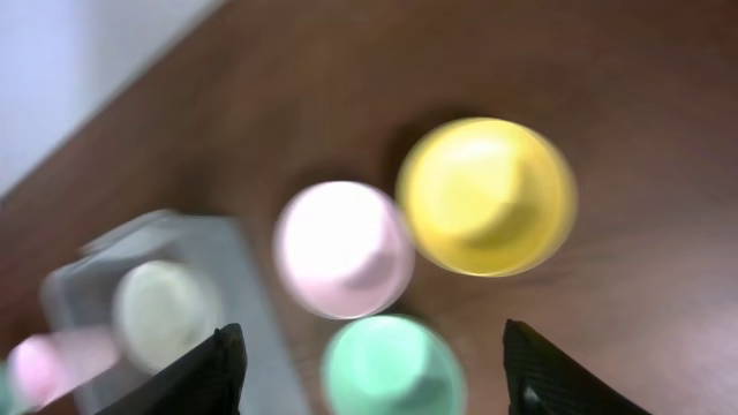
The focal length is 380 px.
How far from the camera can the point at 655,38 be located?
0.281 meters

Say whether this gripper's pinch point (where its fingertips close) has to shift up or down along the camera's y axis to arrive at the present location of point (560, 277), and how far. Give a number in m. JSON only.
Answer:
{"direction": "down", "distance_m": 0.024}

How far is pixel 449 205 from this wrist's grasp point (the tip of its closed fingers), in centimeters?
25.3

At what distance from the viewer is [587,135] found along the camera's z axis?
11.74 inches

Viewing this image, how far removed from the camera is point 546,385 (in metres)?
0.071

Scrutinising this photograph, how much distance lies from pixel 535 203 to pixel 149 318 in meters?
0.423

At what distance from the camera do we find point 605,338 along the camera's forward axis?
0.976 ft

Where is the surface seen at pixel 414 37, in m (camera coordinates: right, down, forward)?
(0.045, -0.156, 0.345)

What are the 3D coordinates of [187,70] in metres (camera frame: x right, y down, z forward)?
(-0.211, -0.160, 0.440)

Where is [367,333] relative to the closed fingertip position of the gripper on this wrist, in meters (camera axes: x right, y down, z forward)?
(0.002, 0.089, 0.269)

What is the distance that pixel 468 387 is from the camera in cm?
33.6

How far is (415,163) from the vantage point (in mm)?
304

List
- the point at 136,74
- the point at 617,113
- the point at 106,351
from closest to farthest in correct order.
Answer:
the point at 617,113 < the point at 106,351 < the point at 136,74

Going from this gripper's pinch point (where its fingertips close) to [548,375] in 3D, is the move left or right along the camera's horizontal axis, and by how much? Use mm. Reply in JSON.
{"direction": "right", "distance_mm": 35}

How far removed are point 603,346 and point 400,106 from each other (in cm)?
26.5

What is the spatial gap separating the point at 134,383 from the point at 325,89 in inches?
16.24

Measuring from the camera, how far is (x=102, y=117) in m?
0.492

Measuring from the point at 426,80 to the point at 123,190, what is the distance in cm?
40.6

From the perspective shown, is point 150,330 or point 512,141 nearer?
point 512,141

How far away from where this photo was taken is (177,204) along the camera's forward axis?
451 millimetres

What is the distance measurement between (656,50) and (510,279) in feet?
0.687

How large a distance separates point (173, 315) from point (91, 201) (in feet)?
0.711

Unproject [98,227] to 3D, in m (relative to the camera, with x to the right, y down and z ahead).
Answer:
(-0.361, 0.029, 0.501)

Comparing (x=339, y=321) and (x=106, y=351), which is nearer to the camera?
(x=339, y=321)

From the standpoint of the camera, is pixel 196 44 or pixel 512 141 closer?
pixel 512 141

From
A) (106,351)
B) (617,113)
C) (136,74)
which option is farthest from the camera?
(136,74)

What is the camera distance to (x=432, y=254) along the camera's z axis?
0.992ft
